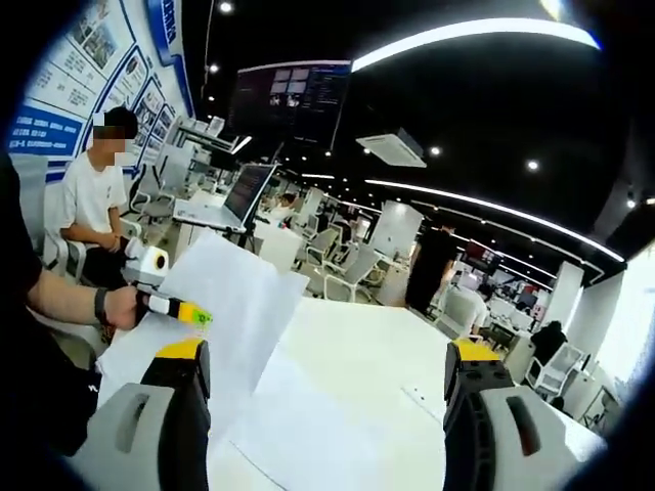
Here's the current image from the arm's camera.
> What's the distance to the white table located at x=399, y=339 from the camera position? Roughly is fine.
69 cm.
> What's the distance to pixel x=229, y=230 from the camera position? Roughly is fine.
66 cm.
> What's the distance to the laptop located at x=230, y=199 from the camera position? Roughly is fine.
88 cm.
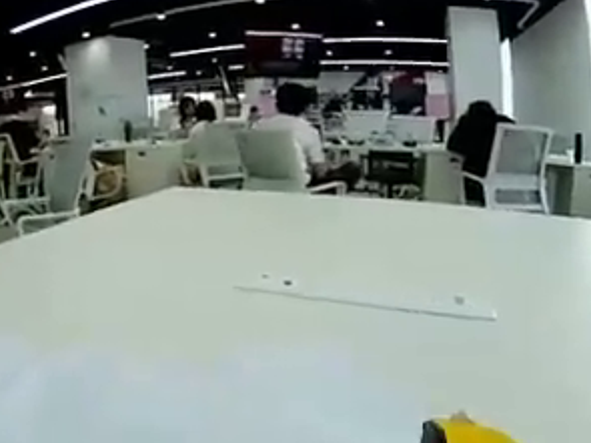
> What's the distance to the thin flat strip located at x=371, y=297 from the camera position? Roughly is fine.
45 cm.
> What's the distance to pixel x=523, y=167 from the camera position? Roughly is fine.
233 cm.
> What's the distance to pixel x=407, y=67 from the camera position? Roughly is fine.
543 cm.
